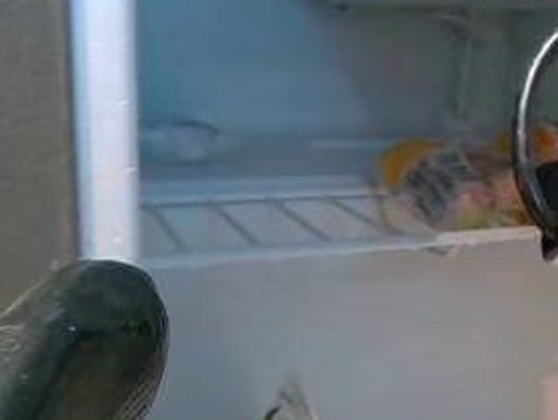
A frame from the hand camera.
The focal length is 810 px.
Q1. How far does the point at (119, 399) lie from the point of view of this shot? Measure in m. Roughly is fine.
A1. I'd say 0.09 m.

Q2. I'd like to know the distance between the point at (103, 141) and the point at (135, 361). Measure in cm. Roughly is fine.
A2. Estimated: 12 cm.

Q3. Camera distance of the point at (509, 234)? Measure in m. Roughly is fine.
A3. The point at (509, 234) sits about 0.36 m away.

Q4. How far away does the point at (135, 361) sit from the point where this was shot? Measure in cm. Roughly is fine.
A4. About 9 cm from the camera.

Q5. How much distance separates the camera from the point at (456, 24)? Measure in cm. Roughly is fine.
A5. I'd estimate 55 cm.

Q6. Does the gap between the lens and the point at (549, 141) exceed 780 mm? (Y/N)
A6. N

